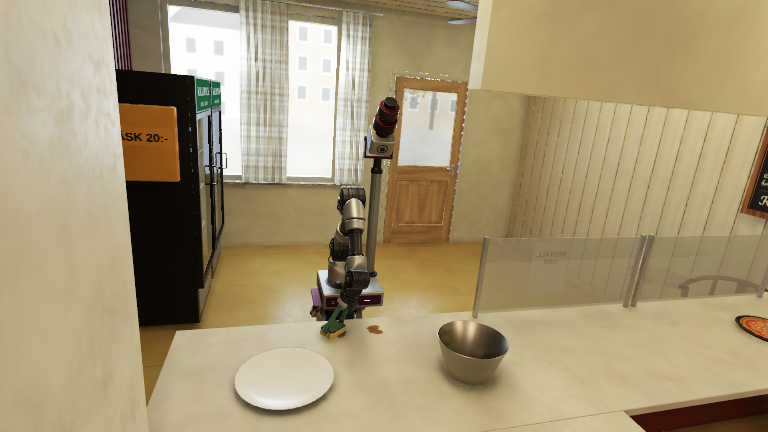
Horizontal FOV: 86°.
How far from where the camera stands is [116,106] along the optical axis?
0.69 m

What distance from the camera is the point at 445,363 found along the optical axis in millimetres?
1460

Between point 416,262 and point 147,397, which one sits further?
point 416,262

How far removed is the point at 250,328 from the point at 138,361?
0.87m

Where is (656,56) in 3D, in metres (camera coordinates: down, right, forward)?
(-0.607, 1.037, 1.574)

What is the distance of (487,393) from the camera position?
1391 millimetres

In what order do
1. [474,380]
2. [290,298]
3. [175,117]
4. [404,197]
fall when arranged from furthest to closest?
[404,197]
[290,298]
[175,117]
[474,380]

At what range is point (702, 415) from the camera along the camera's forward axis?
8.413 ft

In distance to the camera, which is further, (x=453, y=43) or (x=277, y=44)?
(x=453, y=43)

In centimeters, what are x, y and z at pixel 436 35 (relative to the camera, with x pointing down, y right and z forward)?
(-211.1, 61.4, 484.0)

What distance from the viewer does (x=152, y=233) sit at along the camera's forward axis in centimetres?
295.5

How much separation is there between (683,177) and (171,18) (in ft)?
21.64

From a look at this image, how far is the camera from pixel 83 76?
56.7cm

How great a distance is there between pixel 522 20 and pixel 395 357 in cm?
127.2

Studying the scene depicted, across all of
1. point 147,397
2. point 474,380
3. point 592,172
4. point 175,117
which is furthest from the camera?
point 592,172

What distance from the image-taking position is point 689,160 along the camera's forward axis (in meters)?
3.32

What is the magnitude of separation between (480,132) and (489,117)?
21.8 cm

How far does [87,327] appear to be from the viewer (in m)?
0.58

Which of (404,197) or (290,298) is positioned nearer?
(290,298)

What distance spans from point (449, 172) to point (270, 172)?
2.25 meters

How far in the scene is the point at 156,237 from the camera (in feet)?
9.74

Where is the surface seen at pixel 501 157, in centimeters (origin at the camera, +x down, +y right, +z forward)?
(-77.8, 156.3, 550.7)

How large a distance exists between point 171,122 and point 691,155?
390.5cm
